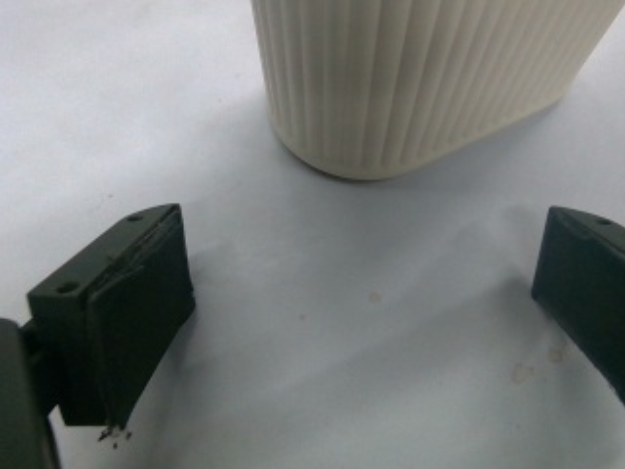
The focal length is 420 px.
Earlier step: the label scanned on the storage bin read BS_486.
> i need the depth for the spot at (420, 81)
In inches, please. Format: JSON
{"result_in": 3.6}
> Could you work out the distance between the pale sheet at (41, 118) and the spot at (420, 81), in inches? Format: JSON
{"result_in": 4.4}
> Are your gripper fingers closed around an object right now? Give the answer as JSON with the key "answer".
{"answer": "no"}
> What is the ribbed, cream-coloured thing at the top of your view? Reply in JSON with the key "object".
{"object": "a cream container-like item with vertical ridges and a rounded edge"}
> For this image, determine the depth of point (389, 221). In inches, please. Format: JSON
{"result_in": 4.6}
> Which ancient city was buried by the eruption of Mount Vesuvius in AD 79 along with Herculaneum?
Pompeii was buried along with Herculaneum when Mount Vesuvius erupted in AD 79.
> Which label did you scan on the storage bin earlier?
The label scanned on the storage bin was BS_486.
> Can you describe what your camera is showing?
Two dark gripper fingers are held open above a pale surface with a few small stains, and a ribbed cream object stands just beyond them.
